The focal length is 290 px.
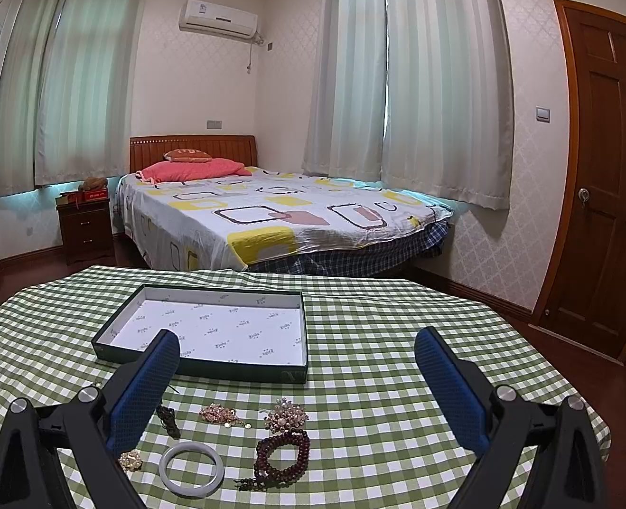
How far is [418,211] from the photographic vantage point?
1.501 metres

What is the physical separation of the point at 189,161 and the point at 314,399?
7.569ft

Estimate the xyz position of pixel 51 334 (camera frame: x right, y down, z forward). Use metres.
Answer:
(-0.470, 0.150, 0.353)

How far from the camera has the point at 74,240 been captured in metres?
1.668

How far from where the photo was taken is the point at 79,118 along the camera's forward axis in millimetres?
1621

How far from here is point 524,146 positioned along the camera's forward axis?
1232 millimetres

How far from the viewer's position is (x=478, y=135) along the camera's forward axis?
1.353 meters

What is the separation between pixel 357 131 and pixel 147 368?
2.109 meters

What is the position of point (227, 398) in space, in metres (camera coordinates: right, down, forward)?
(-0.107, 0.184, 0.328)

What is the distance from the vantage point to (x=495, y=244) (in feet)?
4.896

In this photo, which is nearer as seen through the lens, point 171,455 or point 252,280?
point 171,455

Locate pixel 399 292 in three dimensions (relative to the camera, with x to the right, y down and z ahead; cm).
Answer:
(21.2, 9.3, 69.0)

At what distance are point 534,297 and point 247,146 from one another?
2928mm

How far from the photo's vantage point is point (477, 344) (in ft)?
1.513

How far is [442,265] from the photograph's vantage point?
5.831 feet

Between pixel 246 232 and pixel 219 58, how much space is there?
2.639 metres

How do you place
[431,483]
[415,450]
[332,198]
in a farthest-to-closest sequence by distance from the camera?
[332,198] > [415,450] > [431,483]

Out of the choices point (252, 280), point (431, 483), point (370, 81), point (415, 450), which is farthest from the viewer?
point (370, 81)

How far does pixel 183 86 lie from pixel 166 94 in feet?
0.627

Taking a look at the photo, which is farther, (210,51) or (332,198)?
(210,51)

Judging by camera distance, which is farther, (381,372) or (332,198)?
(332,198)

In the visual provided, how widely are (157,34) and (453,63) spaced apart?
2530 mm

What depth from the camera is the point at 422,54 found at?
1437mm
